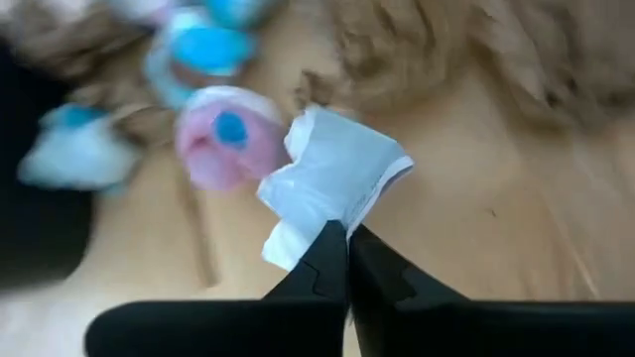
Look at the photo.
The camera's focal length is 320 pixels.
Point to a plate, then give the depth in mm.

not in view

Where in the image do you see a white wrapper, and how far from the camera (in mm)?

x=332, y=170, 109 millimeters

